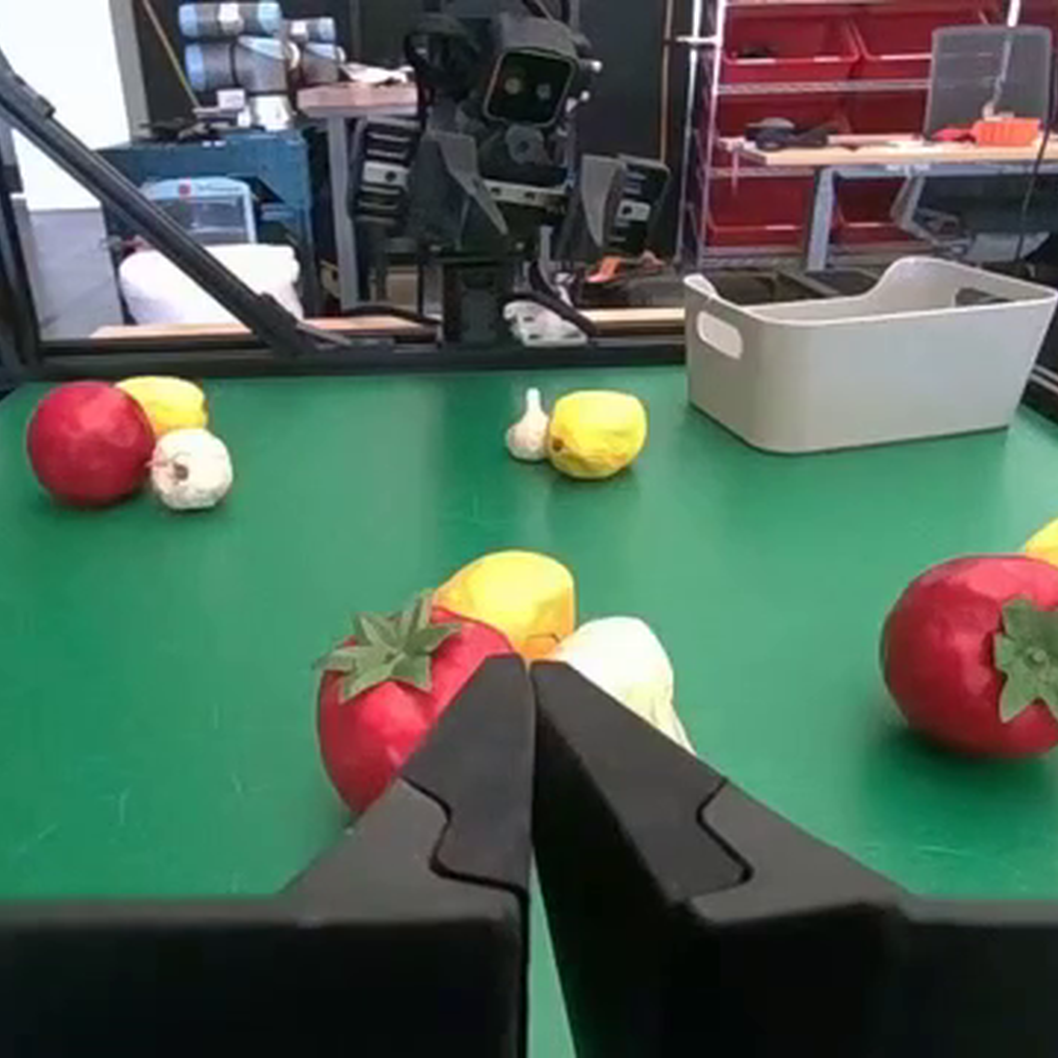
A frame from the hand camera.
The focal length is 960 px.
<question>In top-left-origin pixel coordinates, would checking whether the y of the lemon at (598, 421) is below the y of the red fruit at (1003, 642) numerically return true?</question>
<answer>yes</answer>
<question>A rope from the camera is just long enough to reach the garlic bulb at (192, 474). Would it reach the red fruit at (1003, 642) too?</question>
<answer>yes</answer>
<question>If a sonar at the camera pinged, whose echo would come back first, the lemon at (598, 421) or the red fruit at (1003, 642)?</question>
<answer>the red fruit</answer>
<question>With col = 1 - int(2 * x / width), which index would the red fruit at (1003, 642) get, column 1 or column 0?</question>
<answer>column 0</answer>
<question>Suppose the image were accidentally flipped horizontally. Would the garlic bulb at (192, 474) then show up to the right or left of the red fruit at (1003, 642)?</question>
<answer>right</answer>
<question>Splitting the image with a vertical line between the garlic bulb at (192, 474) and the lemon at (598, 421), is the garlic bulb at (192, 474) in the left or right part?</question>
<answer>left</answer>
